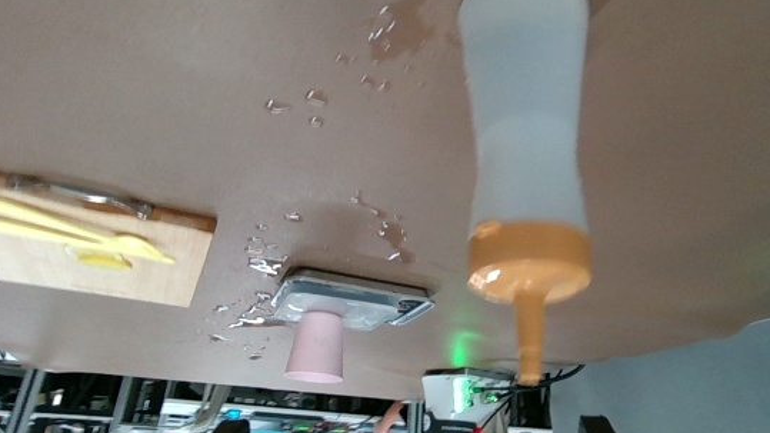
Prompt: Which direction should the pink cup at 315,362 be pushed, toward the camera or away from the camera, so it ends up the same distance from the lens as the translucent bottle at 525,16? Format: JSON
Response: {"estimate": "toward the camera"}

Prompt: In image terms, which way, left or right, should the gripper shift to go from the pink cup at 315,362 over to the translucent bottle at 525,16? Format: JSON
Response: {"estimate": "right"}

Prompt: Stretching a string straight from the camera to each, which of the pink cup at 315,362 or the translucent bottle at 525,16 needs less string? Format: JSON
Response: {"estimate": "the translucent bottle"}

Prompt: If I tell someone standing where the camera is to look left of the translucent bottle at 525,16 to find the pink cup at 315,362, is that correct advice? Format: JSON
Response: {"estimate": "yes"}

